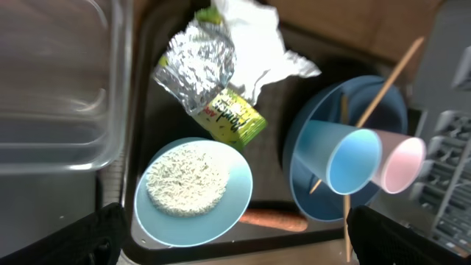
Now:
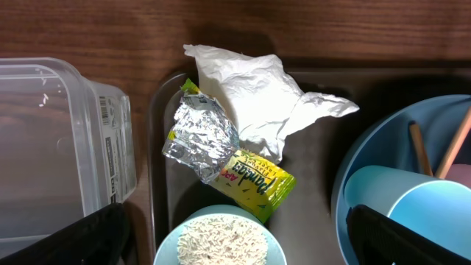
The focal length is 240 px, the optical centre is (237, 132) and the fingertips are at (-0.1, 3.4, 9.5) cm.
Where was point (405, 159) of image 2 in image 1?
[333, 120]
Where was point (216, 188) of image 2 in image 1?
[197, 121]
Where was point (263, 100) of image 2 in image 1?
[256, 48]
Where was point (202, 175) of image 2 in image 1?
[187, 107]
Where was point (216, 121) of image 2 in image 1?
[211, 57]
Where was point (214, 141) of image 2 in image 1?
[203, 77]
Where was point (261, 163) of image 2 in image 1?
[240, 104]
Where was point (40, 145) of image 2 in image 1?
out of view
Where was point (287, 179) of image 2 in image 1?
[258, 121]
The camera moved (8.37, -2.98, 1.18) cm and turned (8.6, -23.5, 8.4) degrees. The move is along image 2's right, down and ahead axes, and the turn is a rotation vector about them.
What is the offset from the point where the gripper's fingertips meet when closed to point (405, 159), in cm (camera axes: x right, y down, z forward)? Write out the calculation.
Same point in image 1: (333, 120)
Lens distortion: small
With the camera's turn undone = (333, 120) rotated by (-8.6, 23.5, -8.4) degrees = (478, 131)
Parallax in x = 478 - 405 = 73 px
Pixels from centre = 478 - 237 = 241 px
Depth = (focal length * move right - pixels from centre * move ahead) / parallax = (240 * 8.37 - 241 * 1.18) / 73 = (2008.8 - 284.38) / 73 = 1724.42 / 73 = 23.6 cm
Right of the camera ~ 16.7 cm
Down from the camera ~ 2.6 cm
From the fingertips = (right, down, depth) - fingertips = (16.7, 2.6, 23.6) - (-0.1, 3.4, 9.5) = (16.8, -0.8, 14.1) cm
Would the fingertips close on that exact spot? no
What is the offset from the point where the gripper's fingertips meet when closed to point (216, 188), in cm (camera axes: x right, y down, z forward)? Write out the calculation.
Same point in image 1: (197, 121)
Lens distortion: small
With the camera's turn undone = (197, 121) rotated by (-8.6, 23.5, -8.4) degrees = (298, 156)
Parallax in x = 298 - 216 = 82 px
Pixels from centre = 298 - 237 = 61 px
Depth = (focal length * move right - pixels from centre * move ahead) / parallax = (240 * 8.37 - 61 * 1.18) / 82 = (2008.8 - 71.98) / 82 = 1936.82 / 82 = 23.6 cm
Right of the camera = (x - centre x) * depth / focal length = (216 - 237) * 23.6 / 240 = -2.1 cm
Down from the camera = (y - centre y) * depth / focal length = (188 - 132) * 23.6 / 240 = 5.5 cm
From the fingertips = (right, down, depth) - fingertips = (-2.1, 5.5, 23.6) - (-0.1, 3.4, 9.5) = (-2.0, 2.1, 14.1) cm
Would the fingertips close on that exact spot? no
